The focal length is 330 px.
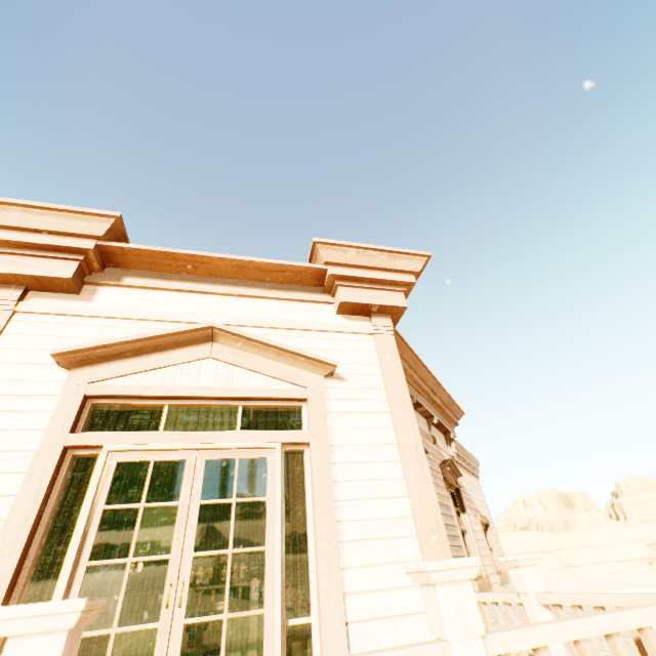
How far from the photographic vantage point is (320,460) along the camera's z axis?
304cm

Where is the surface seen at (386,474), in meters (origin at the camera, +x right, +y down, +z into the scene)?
(0.57, 1.40, 3.15)

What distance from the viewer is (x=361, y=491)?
2998 millimetres

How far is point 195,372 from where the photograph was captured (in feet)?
11.0

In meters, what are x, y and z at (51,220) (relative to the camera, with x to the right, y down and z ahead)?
(-2.95, -1.14, 3.51)

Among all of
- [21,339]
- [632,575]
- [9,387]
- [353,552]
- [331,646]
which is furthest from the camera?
[632,575]

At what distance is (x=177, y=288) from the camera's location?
3.91 meters

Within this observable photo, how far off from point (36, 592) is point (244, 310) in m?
11.0

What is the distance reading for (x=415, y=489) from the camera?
10.1ft

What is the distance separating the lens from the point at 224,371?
3.42 m

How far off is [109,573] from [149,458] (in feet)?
17.2

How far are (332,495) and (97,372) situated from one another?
2.46 metres

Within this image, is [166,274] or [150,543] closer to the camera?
[166,274]

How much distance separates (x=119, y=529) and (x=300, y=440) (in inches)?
227

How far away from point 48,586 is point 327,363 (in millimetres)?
11489

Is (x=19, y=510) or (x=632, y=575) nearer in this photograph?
(x=19, y=510)

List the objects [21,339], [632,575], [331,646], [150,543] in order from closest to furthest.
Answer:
[331,646]
[21,339]
[150,543]
[632,575]

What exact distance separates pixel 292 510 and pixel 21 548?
9.79 m

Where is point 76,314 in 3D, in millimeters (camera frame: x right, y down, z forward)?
(-2634, -145, 3434)

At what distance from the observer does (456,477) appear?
7.78 metres

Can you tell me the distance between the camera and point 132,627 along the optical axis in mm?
2174

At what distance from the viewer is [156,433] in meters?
2.89

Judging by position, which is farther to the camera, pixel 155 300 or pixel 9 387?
pixel 155 300
